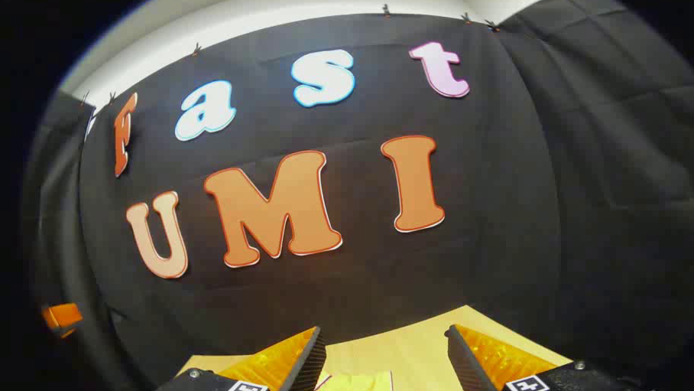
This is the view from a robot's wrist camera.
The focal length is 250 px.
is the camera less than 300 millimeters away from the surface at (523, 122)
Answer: No.
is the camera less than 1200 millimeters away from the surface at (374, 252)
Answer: Yes.
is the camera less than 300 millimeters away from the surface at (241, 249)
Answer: No.
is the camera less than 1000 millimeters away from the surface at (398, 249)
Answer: Yes.
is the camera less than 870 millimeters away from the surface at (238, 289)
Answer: Yes.
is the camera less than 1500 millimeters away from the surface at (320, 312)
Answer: Yes.
